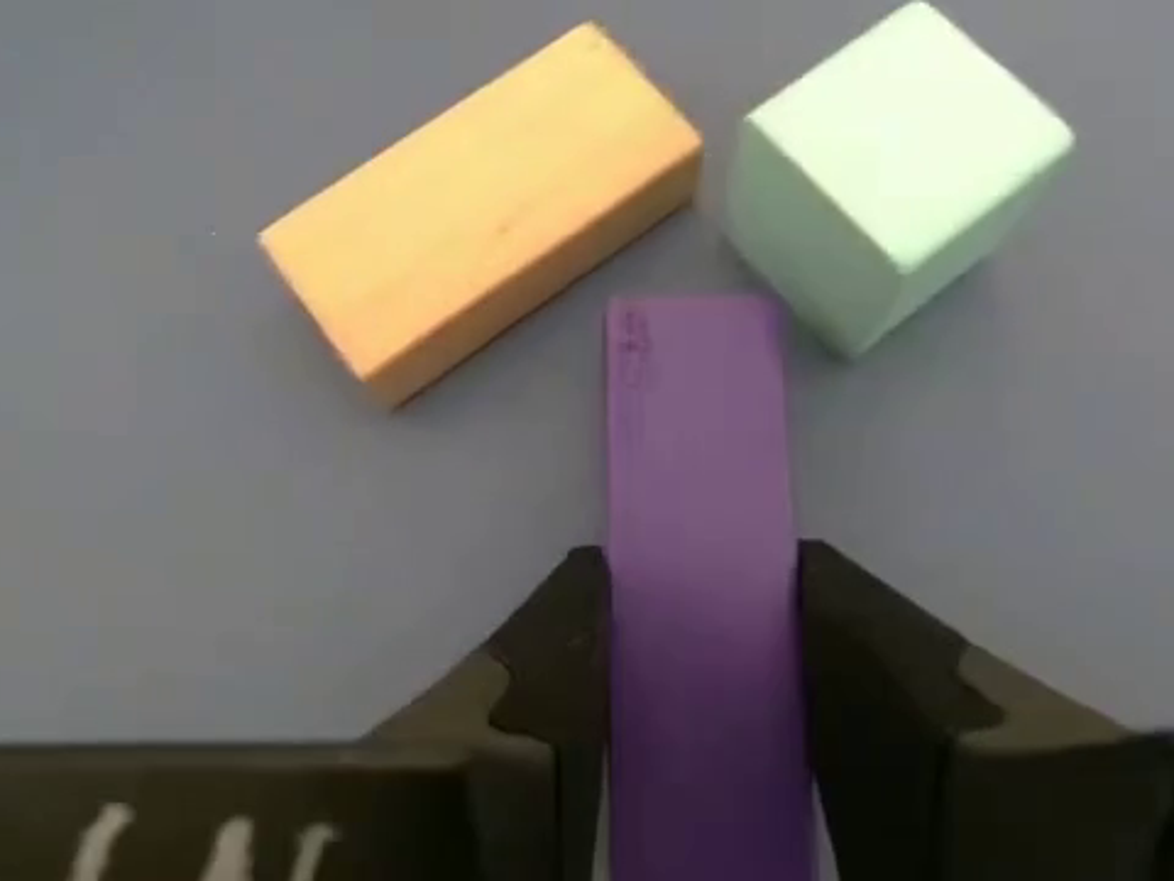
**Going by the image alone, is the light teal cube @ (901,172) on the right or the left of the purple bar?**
right

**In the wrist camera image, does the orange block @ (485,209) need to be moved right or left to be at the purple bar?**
right

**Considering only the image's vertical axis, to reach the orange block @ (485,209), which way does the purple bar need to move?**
up

